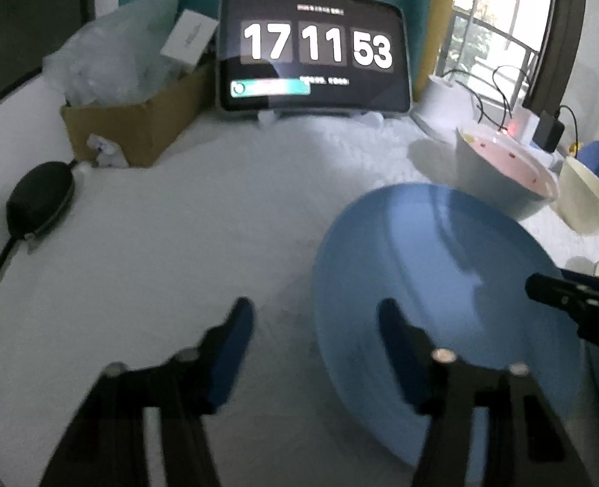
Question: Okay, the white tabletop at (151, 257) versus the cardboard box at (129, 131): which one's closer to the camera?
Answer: the white tabletop

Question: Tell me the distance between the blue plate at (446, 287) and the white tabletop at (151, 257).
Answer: 18.9 cm

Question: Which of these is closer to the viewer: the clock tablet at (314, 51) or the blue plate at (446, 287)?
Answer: the blue plate

